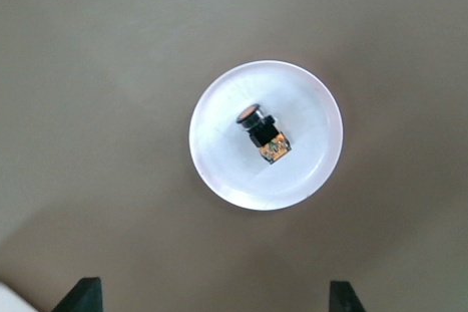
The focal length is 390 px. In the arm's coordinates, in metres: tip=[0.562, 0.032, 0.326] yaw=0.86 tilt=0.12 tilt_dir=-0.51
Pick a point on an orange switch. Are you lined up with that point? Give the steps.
Orange switch: at (264, 134)
Going straight down, the gripper lands at: (227, 135)
Offset right in the picture: about 0.044 m
Offset up in the picture: about 0.005 m
Picture right, in the arm's axes = (cos(yaw), sin(yaw)) = (cos(0.86), sin(0.86)) = (0.652, 0.758)
Picture up, in the arm's axes = (-sin(yaw), cos(yaw)) = (-0.758, 0.652)
Move = offset right * picture right + offset up * picture up = 0.044 * (0.652, 0.758) + 0.005 * (-0.758, 0.652) = (0.025, 0.037) m
Goal = tip + move = (0.562, 0.032) + (0.025, 0.037) = (0.587, 0.069) m
Distance to move = sqrt(0.025^2 + 0.037^2) = 0.045 m
Lined up (within 0.02 m)? 0.045 >= 0.02, so no
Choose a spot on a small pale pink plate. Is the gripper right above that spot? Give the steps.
Small pale pink plate: at (222, 179)
Going straight down, the gripper lands at: (227, 135)
Offset right in the picture: about -0.006 m
Offset up in the picture: about -0.056 m
Picture right, in the arm's axes = (cos(yaw), sin(yaw)) = (cos(0.86), sin(0.86)) = (0.652, 0.758)
Picture up, in the arm's axes = (-sin(yaw), cos(yaw)) = (-0.758, 0.652)
Move = offset right * picture right + offset up * picture up = -0.006 * (0.652, 0.758) + (-0.056) * (-0.758, 0.652) = (0.039, -0.041) m
Goal = tip + move = (0.562, 0.032) + (0.039, -0.041) = (0.601, -0.009) m
Distance to move = sqrt(0.039^2 + (-0.041)^2) = 0.057 m
Lined up (within 0.02 m)? 0.057 >= 0.02, so no
